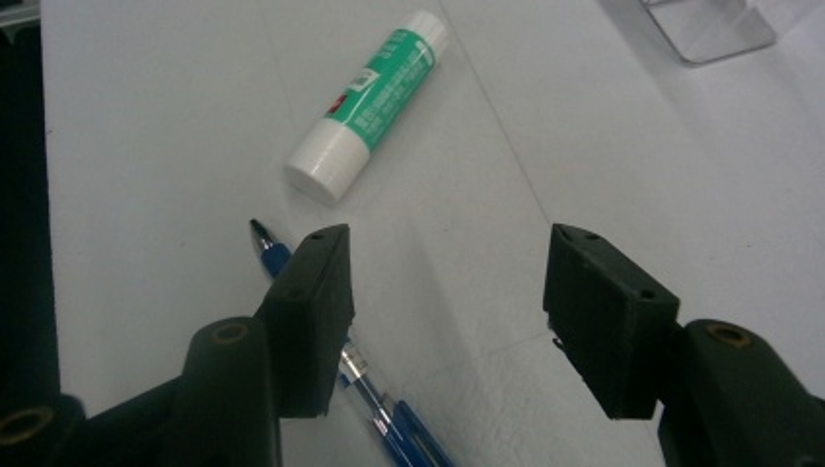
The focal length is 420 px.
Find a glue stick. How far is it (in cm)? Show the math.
Pixel: (327, 160)
Edge pixels: (347, 88), (392, 121)
Apparent size = sqrt((392 - 347)**2 + (121 - 88)**2) = 56 px
Real size ~ 2.3 cm
Depth = focal length * real size / apparent size = 420 * 2.3 / 56 = 17.2 cm
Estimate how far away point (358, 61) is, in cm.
21.0
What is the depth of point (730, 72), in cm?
21.4
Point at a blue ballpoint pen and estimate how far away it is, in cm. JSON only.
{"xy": [411, 444], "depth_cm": 15.0}
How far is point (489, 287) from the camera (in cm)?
17.3
